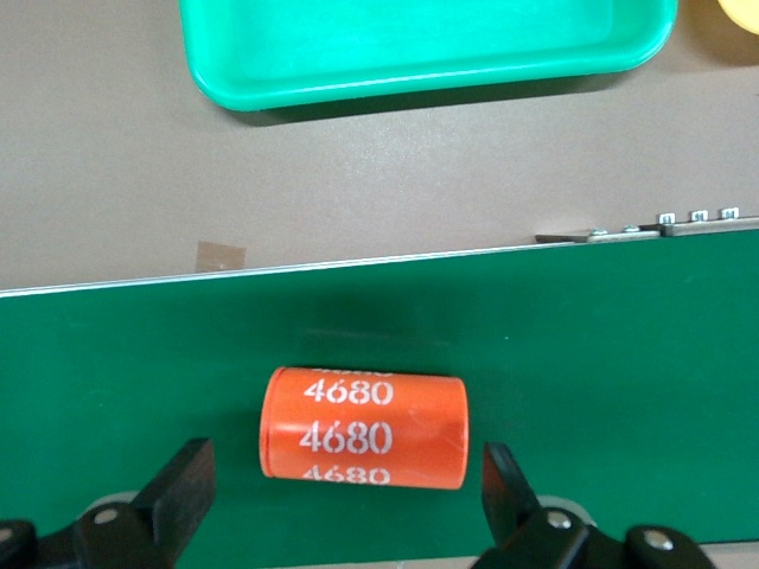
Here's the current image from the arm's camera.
Is the gap between the fingertips and the green tray at column 259, row 53 smaller than 11 centimetres? no
Relative to my fingertips, how far to the side is the orange can in cm? Answer in a sentence. Taken left-right from the claw, the orange can is located 0.7 centimetres to the left.
How far should the fingers shift up or down, in the wrist frame, to be in line with the orange can in cm? Answer in a sentence. In the tool frame, the up-or-down offset from the tool line to the orange can is 0.5 centimetres up.
Give the along-axis distance from the fingertip plane to the orange can. Report lengths in cm. Answer in a sentence. The gripper's remaining advance to be level with the orange can is 1.2 centimetres.
